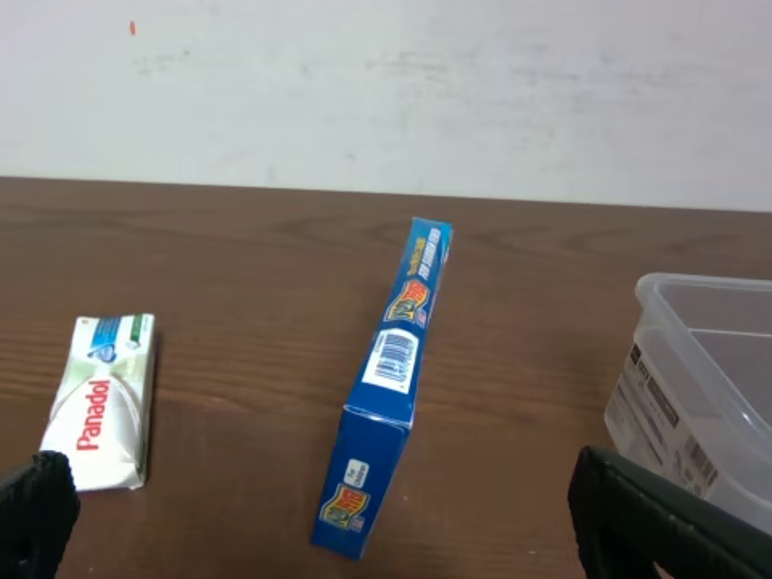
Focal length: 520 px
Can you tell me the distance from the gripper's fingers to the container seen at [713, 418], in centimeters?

Approximately 21.6 centimetres

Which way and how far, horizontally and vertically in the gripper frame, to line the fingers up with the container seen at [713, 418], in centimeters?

Right: 17.4 centimetres, then down: 7.5 centimetres

